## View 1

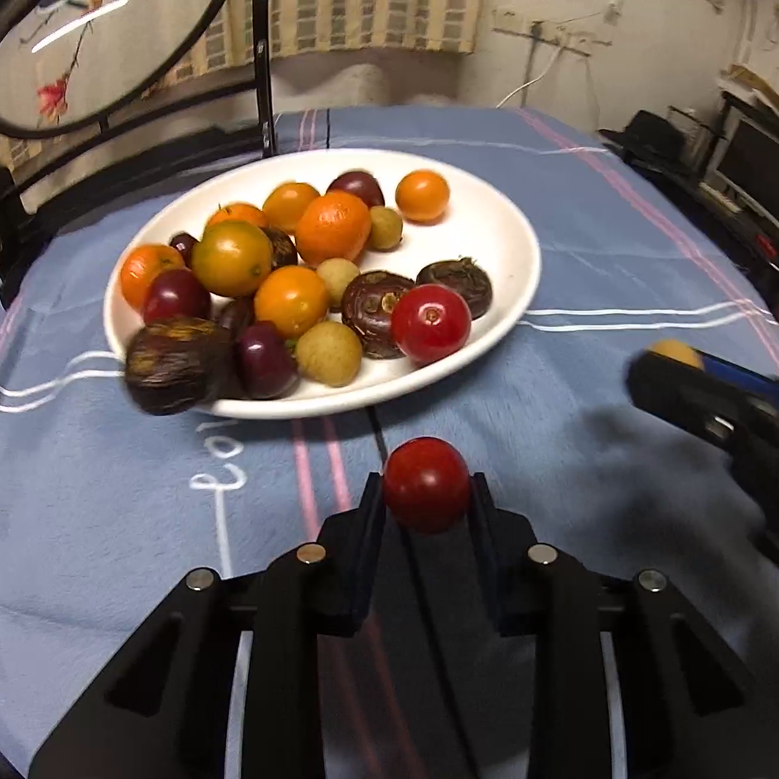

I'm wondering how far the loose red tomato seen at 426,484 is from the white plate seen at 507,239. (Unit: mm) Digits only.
165
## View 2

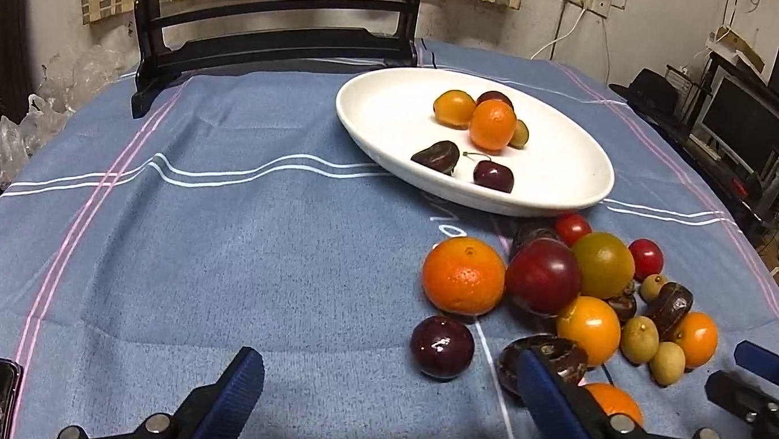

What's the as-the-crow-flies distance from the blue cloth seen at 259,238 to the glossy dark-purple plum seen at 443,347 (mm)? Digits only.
124
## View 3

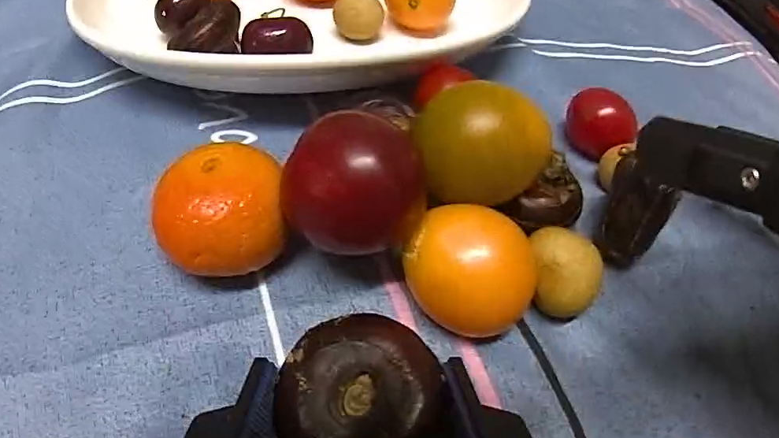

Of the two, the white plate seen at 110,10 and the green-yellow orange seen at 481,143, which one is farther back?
white plate
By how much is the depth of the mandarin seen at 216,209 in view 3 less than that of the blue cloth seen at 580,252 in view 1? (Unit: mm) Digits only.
125
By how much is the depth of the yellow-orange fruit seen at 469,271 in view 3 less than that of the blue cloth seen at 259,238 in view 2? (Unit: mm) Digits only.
77
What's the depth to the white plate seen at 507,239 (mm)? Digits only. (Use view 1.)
206
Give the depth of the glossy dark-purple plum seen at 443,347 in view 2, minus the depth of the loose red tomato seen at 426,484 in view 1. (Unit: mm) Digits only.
38
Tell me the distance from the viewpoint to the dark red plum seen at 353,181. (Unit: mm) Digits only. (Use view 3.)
114
